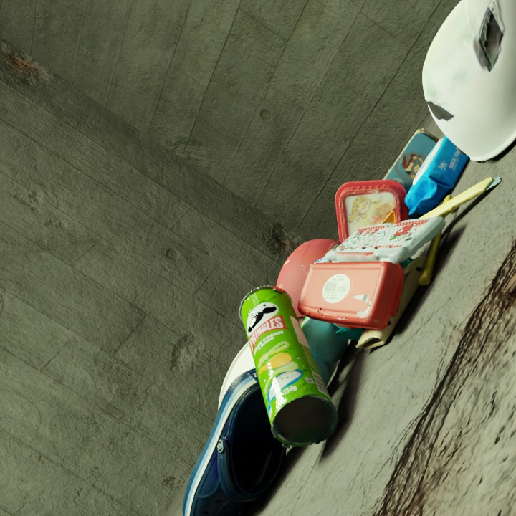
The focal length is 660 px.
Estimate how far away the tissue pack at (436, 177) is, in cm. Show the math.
Opposite edges: (453, 143), (410, 217)
Actual span across the line of sight ≈ 13.3 cm
Span in the image = √((453 - 410)² + (217 - 143)²) = 86 px
Distance from the camera = focal length · actual span / span in the image = 660 · 13.3 / 86 = 102.1 cm
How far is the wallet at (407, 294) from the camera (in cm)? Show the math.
Opposite edges: (424, 257), (364, 349)
Actual span across the line of sight ≈ 13.0 cm
Span in the image = √((424 - 364)² + (349 - 257)²) = 110 px
Distance from the camera = focal length · actual span / span in the image = 660 · 13.0 / 110 = 78.0 cm
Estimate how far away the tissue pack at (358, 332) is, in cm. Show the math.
Opposite edges: (335, 332), (413, 261)
Actual span across the line of sight ≈ 14.0 cm
Span in the image = √((413 - 335)² + (332 - 261)²) = 105 px
Distance from the camera = focal length · actual span / span in the image = 660 · 14.0 / 105 = 88.0 cm
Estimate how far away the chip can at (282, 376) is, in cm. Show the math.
Opposite edges: (266, 286), (311, 444)
Actual span across the line of sight ≈ 19.2 cm
Span in the image = √((311 - 266)² + (444 - 286)²) = 164 px
Distance from the camera = focal length · actual span / span in the image = 660 · 19.2 / 164 = 77.3 cm
